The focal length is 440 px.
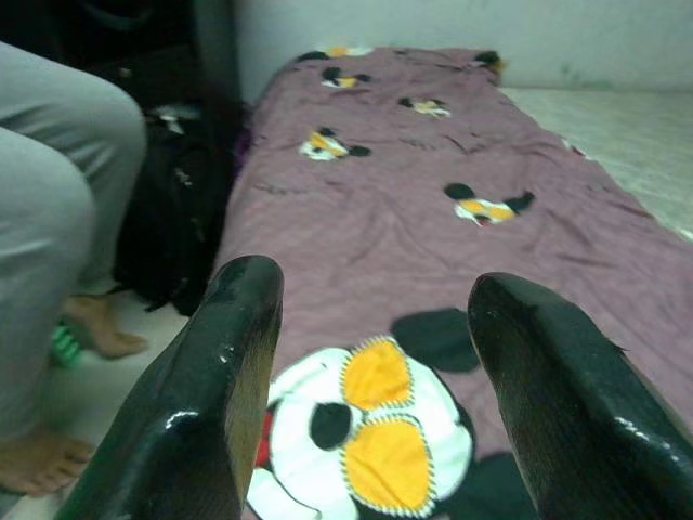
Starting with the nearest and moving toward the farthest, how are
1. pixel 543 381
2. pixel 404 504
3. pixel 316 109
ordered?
pixel 543 381, pixel 404 504, pixel 316 109

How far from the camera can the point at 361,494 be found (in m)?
0.313

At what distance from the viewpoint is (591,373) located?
0.061 meters

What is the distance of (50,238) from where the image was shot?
0.501 metres

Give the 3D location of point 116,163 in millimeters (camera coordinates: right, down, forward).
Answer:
(-371, -152, 703)

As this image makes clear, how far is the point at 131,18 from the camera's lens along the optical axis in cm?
89.2

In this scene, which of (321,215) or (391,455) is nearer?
(391,455)

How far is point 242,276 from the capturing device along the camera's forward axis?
0.086 meters

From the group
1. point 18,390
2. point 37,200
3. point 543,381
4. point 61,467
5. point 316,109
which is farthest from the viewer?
point 316,109

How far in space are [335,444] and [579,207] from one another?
1.805ft

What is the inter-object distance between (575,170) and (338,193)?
0.447 m

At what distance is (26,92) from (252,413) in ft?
2.369

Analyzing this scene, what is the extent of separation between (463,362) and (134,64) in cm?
94.0

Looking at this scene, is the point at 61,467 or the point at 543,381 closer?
the point at 543,381

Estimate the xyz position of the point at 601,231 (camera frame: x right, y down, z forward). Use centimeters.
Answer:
(35.7, -3.8, 62.2)

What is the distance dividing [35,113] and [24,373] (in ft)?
1.160

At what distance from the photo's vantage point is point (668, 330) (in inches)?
18.02

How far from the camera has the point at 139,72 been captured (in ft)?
3.163

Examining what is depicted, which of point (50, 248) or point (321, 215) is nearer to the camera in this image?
point (50, 248)

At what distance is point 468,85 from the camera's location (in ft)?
3.985

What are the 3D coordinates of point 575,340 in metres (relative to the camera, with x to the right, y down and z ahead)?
(0.035, 0.013, 0.067)

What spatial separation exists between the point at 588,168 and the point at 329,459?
73.7cm

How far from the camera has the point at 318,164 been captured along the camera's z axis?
0.803m
